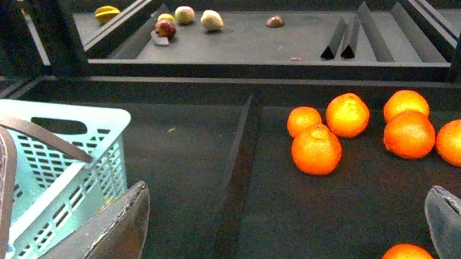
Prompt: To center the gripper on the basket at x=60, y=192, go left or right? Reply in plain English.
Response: Left, I think.

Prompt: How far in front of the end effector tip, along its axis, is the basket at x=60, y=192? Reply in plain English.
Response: Around 22.3 centimetres to go.

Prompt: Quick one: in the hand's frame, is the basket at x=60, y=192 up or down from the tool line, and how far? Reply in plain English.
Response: It's 20.2 centimetres down in the gripper's frame.

